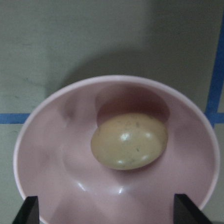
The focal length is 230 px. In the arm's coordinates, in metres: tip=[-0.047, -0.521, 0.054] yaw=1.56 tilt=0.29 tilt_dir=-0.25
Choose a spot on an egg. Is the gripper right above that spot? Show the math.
Egg: pixel (129, 141)
Going straight down, the gripper lands at: (104, 162)
Offset right in the image ≈ 0.018 m
Offset up in the image ≈ 0.035 m
Image right, in the arm's axes = (cos(yaw), sin(yaw)) = (cos(1.56), sin(1.56)) = (0.011, 1.000)
Image up, in the arm's axes = (-sin(yaw), cos(yaw)) = (-1.000, 0.011)
Move = offset right × image right + offset up × image up = 0.018 × (0.011, 1.000) + 0.035 × (-1.000, 0.011) = (-0.035, 0.018) m
New position = tip + move = (-0.047, -0.521) + (-0.035, 0.018) = (-0.082, -0.503) m
Distance to move = √((-0.035)² + 0.018²) = 0.039 m
Lined up (within 0.02 m)? 0.039 ≥ 0.02, so no
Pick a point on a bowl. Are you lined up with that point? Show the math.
Bowl: pixel (50, 163)
Going straight down, the gripper lands at: (104, 162)
Offset right in the image ≈ -0.046 m
Offset up in the image ≈ 0.008 m
Image right, in the arm's axes = (cos(yaw), sin(yaw)) = (cos(1.56), sin(1.56)) = (0.011, 1.000)
Image up, in the arm's axes = (-sin(yaw), cos(yaw)) = (-1.000, 0.011)
Move = offset right × image right + offset up × image up = -0.046 × (0.011, 1.000) + 0.008 × (-1.000, 0.011) = (-0.009, -0.046) m
New position = tip + move = (-0.047, -0.521) + (-0.009, -0.046) = (-0.056, -0.567) m
Distance to move = √((-0.009)² + (-0.046)²) = 0.047 m
Lined up (within 0.02 m)? 0.047 ≥ 0.02, so no
